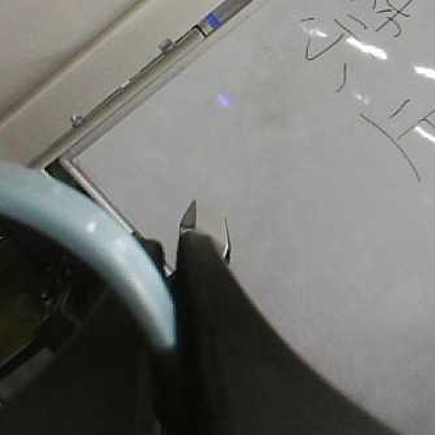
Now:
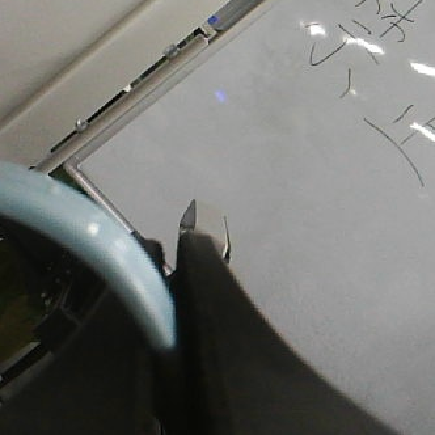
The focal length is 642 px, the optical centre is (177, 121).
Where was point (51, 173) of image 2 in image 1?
[48, 170]
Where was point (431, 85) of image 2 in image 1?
[427, 80]
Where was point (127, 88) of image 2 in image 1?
[125, 84]
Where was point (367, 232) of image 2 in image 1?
[364, 228]
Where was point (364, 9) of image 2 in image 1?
[360, 4]
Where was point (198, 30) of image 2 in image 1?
[195, 27]
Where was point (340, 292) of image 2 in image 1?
[336, 289]
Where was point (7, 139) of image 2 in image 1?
[5, 136]
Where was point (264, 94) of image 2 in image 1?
[259, 89]
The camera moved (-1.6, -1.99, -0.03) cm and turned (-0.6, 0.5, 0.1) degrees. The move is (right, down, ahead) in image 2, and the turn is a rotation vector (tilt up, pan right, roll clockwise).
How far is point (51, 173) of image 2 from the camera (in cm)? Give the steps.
Same point in image 1: (48, 170)
Lens distortion: small
With the camera's turn undone = (48, 170) rotated by (0.6, -0.5, -0.1) degrees = (42, 164)
Parallax in x = 42 − 51 = -9 px, too small to triangulate
Depth ≈ 109.2 cm
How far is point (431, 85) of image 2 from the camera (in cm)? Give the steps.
Same point in image 1: (427, 80)
Lens distortion: small
With the camera's turn undone = (427, 80) rotated by (0.6, -0.5, -0.1) degrees = (421, 73)
Parallax in y = 73 − 85 = -12 px
Pixels from centre = 73 − 121 = -48 px
Depth = (focal length × move down − pixels from centre × move ahead) ÷ parallax = (642 × (-1.99) − (-48) × (-0.03)) ÷ (-12) = (-1277.58 − 1.44) ÷ (-12) = -1279.02 ÷ (-12) = 106.6 cm
